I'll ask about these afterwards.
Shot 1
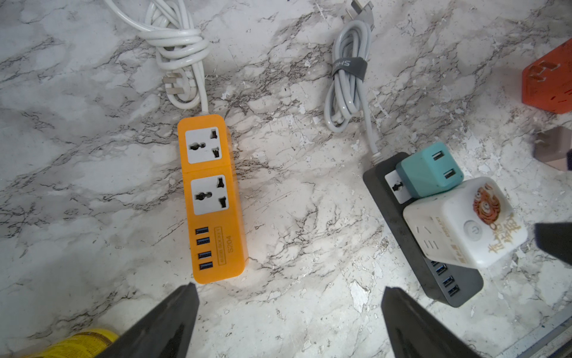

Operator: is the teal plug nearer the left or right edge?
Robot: right
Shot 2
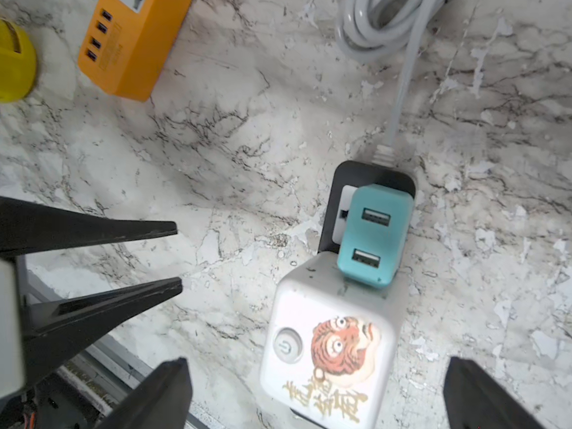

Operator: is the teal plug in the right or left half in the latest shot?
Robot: right
